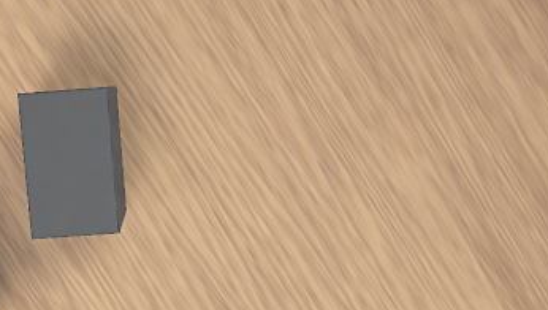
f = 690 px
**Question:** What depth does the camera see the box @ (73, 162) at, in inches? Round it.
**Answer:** 13

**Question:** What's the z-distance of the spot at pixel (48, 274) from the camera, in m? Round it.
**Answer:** 0.38

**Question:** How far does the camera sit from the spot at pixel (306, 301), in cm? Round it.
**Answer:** 41

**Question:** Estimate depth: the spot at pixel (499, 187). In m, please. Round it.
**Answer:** 0.42

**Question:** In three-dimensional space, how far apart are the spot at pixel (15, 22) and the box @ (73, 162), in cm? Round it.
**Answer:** 10

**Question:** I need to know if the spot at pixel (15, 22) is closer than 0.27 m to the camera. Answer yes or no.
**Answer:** no

